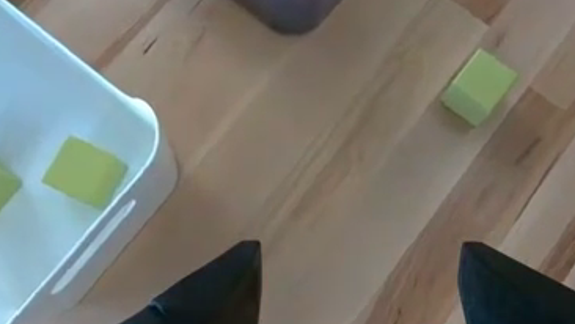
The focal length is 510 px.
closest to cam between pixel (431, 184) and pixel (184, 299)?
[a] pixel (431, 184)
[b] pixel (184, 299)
b
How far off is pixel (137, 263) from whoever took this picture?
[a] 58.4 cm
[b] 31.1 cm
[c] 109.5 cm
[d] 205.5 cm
b
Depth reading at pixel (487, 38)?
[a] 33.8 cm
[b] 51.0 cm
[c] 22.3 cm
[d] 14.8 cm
a
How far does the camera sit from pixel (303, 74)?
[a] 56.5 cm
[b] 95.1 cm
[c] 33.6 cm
c
